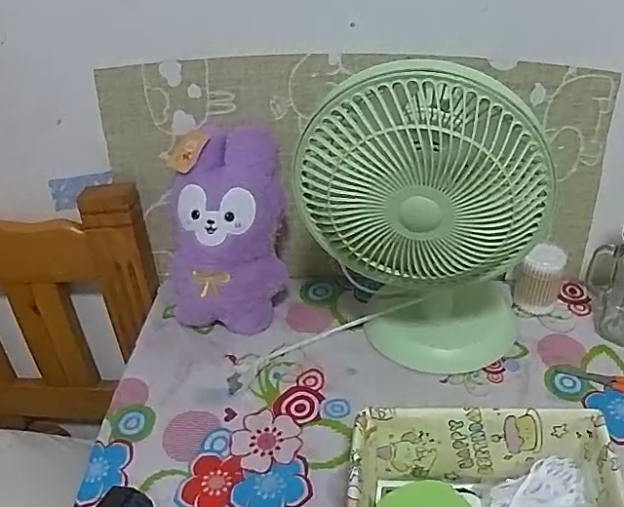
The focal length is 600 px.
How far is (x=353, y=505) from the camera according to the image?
0.369 meters

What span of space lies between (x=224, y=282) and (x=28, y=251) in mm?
296

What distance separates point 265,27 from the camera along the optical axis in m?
0.605

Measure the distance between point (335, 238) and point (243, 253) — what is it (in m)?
0.151

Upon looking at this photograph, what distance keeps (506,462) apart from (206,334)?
1.224ft

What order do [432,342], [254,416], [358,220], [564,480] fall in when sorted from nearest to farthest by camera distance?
[564,480] → [358,220] → [254,416] → [432,342]

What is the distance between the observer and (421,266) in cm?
50.1

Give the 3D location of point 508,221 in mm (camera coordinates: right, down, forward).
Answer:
(154, -27, 456)

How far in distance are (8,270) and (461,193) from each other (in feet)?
2.016

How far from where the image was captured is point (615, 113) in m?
0.616

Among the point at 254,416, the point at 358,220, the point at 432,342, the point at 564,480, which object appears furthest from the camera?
the point at 432,342

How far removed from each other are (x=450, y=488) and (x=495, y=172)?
0.248 m

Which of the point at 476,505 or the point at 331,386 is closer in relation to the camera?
the point at 476,505

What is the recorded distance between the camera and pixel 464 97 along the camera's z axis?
0.417 metres

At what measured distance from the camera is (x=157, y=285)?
30.17 inches

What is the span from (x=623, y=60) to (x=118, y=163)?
59.8 cm

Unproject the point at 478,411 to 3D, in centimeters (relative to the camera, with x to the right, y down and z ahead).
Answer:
(12.5, 12.0, 42.9)

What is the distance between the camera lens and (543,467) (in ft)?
1.365

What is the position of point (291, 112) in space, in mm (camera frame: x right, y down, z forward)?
(-26, -156, 654)

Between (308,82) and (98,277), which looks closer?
(308,82)

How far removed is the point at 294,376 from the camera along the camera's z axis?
61.4cm

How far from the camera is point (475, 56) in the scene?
60.2 cm

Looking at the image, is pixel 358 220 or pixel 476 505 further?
pixel 358 220
